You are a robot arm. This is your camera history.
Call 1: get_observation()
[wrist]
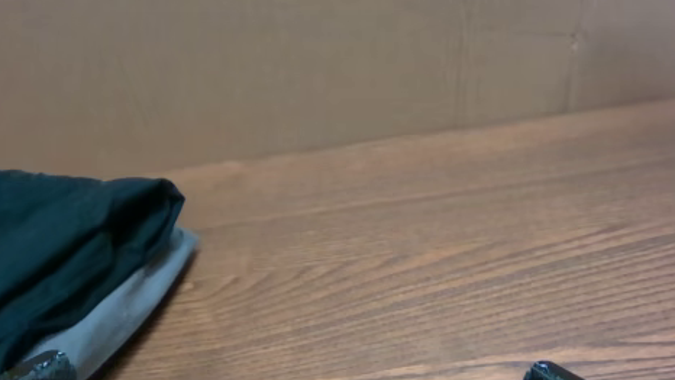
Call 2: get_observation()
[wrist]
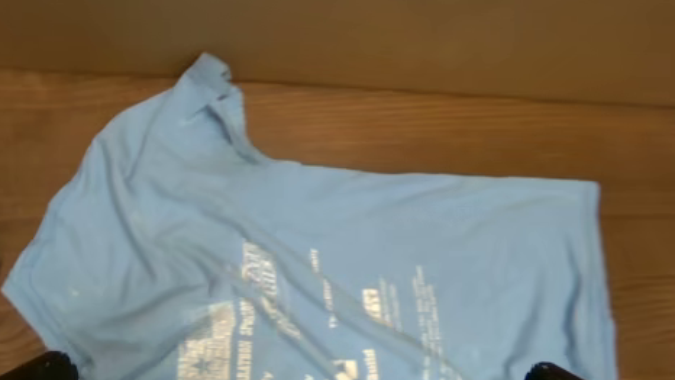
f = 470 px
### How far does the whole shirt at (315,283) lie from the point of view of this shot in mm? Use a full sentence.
In this image, the depth of the whole shirt at (315,283) is roughly 490 millimetres.

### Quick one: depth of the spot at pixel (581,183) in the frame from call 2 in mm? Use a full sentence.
In camera coordinates, the spot at pixel (581,183) in the frame from call 2 has a depth of 649 millimetres.

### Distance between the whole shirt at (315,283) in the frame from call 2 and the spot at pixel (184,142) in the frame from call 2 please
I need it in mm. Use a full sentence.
The direct distance between the whole shirt at (315,283) in the frame from call 2 and the spot at pixel (184,142) in the frame from call 2 works out to 204 millimetres.

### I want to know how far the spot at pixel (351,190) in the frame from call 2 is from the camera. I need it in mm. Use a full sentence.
The distance from the camera to the spot at pixel (351,190) in the frame from call 2 comes out to 538 millimetres.

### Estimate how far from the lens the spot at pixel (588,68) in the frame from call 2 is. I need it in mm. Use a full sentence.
The image puts the spot at pixel (588,68) in the frame from call 2 at a depth of 619 millimetres.

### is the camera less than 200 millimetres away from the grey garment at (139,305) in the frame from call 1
no

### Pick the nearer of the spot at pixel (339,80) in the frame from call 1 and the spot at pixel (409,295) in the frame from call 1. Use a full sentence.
The nearer to the camera, of the spot at pixel (339,80) in the frame from call 1 and the spot at pixel (409,295) in the frame from call 1, is the spot at pixel (409,295) in the frame from call 1.

